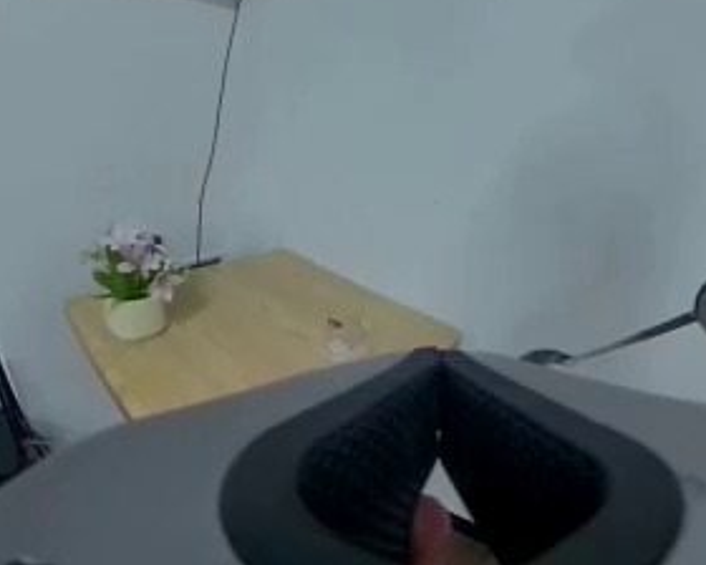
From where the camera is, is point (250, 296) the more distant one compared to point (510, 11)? Yes.
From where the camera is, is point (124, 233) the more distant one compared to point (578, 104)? Yes.
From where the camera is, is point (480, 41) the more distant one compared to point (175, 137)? No.
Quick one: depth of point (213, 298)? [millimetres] 883
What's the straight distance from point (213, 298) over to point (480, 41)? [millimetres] 806
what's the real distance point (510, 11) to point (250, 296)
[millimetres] 848
